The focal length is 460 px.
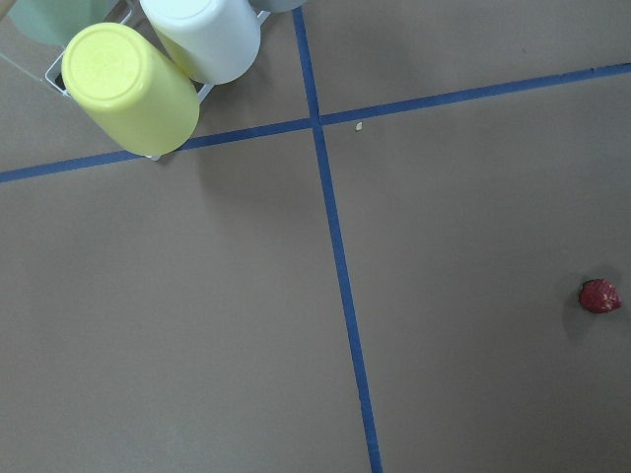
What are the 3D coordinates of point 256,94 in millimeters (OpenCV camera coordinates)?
(-56, -137, 434)

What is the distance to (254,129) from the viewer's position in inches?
17.01

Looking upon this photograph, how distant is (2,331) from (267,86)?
33.8cm

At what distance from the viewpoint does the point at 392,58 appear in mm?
433

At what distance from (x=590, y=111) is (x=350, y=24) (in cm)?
23.9

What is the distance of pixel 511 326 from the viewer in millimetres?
418

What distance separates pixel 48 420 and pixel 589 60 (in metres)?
0.60

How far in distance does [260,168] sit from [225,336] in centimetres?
15.9

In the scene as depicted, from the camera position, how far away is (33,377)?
0.42 meters

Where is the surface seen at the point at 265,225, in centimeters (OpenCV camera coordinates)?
(-4.7, -1.3, 42.7)

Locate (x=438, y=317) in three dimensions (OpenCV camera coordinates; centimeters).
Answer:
(11.2, 7.2, 41.9)

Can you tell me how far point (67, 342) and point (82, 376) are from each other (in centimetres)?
3.5

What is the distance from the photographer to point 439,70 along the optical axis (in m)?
0.43

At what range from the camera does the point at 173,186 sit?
43.0cm

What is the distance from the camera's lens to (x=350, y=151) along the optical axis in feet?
1.41

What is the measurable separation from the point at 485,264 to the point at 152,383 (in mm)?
325

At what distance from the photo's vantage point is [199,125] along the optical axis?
43.3 cm

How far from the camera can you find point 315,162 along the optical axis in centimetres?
42.9
